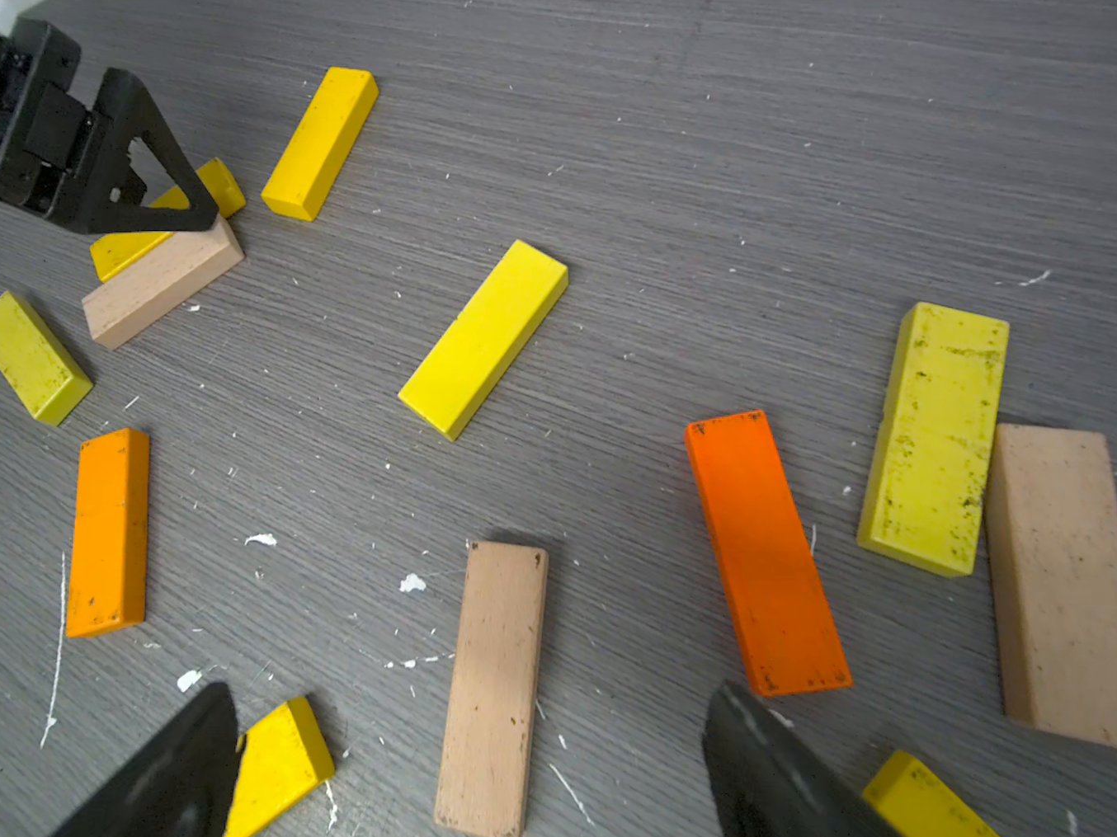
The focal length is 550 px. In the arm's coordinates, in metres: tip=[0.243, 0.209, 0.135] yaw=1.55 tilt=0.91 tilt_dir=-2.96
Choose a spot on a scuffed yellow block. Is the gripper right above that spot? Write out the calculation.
Scuffed yellow block: at (45, 378)
Where the gripper would land: (571, 681)
Offset right in the image ~ -0.278 m
Offset up in the image ~ 0.134 m
Image right, in the arm's axes = (cos(yaw), sin(yaw)) = (cos(1.55), sin(1.55)) = (0.021, 1.000)
Image up, in the arm's axes = (-sin(yaw), cos(yaw)) = (-1.000, 0.021)
Move = offset right * image right + offset up * image up = -0.278 * (0.021, 1.000) + 0.134 * (-1.000, 0.021) = (-0.140, -0.275) m
Target = tip + move = (0.243, 0.209) + (-0.140, -0.275) = (0.103, -0.066) m
Length of the move = sqrt((-0.140)**2 + (-0.275)**2) = 0.309 m
Lined up (within 0.02 m)? 0.309 >= 0.02, so no
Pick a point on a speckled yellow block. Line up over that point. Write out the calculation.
Speckled yellow block: at (288, 764)
Where the gripper would land: (571, 681)
Offset right in the image ~ -0.104 m
Offset up in the image ~ -0.027 m
Image right, in the arm's axes = (cos(yaw), sin(yaw)) = (cos(1.55), sin(1.55)) = (0.021, 1.000)
Image up, in the arm's axes = (-sin(yaw), cos(yaw)) = (-1.000, 0.021)
Move = offset right * image right + offset up * image up = -0.104 * (0.021, 1.000) + (-0.027) * (-1.000, 0.021) = (0.025, -0.105) m
Target = tip + move = (0.243, 0.209) + (0.025, -0.105) = (0.268, 0.104) m
Length of the move = sqrt(0.025**2 + (-0.105)**2) = 0.108 m
Lined up before moving (within 0.02 m)? 0.108 >= 0.02, so no
